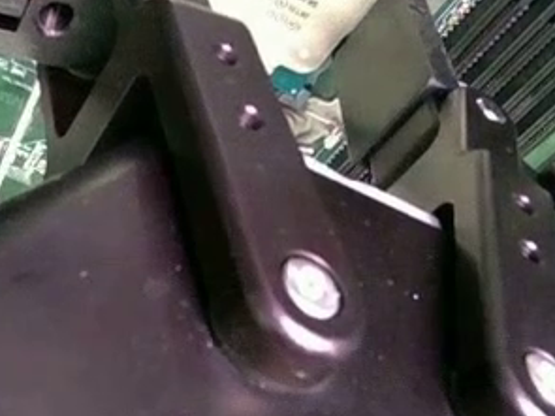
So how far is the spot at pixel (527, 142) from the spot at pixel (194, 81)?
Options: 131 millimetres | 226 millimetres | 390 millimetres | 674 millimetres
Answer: 131 millimetres
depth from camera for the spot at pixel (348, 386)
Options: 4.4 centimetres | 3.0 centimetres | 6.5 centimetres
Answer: 6.5 centimetres
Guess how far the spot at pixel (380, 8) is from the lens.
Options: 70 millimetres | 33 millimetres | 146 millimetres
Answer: 146 millimetres
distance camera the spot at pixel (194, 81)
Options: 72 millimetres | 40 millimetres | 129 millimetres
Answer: 72 millimetres
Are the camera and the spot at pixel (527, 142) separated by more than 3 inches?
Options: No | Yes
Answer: Yes
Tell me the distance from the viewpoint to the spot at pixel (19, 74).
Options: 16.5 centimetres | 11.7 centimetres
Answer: 16.5 centimetres
